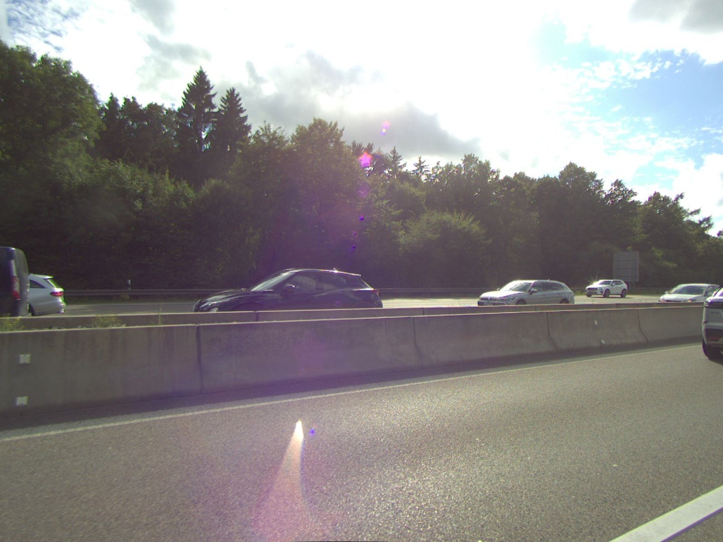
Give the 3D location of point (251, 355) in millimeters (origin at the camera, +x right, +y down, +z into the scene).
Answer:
(-1471, 1079, 5840)

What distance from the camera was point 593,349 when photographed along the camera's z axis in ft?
31.0

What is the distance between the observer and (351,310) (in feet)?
27.1

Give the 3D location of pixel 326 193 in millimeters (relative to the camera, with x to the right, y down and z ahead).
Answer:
(-3334, -6950, 41650)

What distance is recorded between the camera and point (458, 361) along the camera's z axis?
765cm

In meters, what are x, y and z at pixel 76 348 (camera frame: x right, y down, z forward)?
(-3.21, 0.85, 4.89)

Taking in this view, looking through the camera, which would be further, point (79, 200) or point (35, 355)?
point (79, 200)

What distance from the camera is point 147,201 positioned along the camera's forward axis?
34171 millimetres

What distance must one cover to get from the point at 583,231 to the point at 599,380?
69.9 m

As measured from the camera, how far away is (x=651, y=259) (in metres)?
68.8

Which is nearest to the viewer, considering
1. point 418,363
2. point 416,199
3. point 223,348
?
point 223,348

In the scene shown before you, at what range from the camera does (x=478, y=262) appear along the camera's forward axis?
163 feet

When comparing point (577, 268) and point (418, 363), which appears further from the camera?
point (577, 268)

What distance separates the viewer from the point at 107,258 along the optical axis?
29024 mm

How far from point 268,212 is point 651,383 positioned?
98.2 feet

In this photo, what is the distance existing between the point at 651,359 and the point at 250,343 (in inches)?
286

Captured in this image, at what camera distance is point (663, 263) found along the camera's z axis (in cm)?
6835

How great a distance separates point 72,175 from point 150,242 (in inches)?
241

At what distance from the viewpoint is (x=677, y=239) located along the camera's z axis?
77423mm

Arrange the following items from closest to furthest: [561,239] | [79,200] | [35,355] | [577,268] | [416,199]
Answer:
1. [35,355]
2. [79,200]
3. [416,199]
4. [577,268]
5. [561,239]

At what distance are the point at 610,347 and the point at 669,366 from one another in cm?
185

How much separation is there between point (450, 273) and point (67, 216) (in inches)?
1355

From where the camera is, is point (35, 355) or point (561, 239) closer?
point (35, 355)
